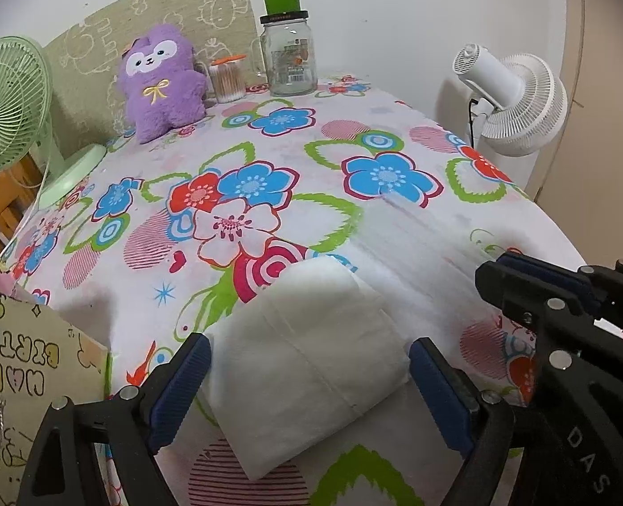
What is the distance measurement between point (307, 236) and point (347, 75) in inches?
16.97

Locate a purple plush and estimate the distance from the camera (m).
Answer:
(161, 82), 0.303 m

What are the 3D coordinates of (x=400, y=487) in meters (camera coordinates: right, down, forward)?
(0.038, 0.099, 0.079)

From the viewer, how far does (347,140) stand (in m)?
0.257

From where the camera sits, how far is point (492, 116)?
1.573 feet

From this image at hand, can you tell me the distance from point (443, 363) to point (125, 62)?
54.0 cm

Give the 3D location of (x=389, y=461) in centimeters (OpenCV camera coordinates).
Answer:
(3.4, 8.8, 8.8)

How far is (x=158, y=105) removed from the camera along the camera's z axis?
315mm

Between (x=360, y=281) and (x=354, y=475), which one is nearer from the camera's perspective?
(x=354, y=475)

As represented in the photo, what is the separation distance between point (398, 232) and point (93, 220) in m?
0.302

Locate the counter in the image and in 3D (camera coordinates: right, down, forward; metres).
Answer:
[395, 128], at (0.093, -0.138, 0.272)

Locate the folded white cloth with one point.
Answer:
[314, 351]

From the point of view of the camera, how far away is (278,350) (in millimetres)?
110

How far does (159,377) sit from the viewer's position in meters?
0.075

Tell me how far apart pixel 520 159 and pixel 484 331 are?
44.23 inches

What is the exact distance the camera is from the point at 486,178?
0.678 ft

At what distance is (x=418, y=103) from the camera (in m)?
0.589

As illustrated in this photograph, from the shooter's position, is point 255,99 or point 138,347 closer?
point 138,347

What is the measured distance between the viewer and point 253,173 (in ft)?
0.767

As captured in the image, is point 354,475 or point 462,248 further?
point 462,248
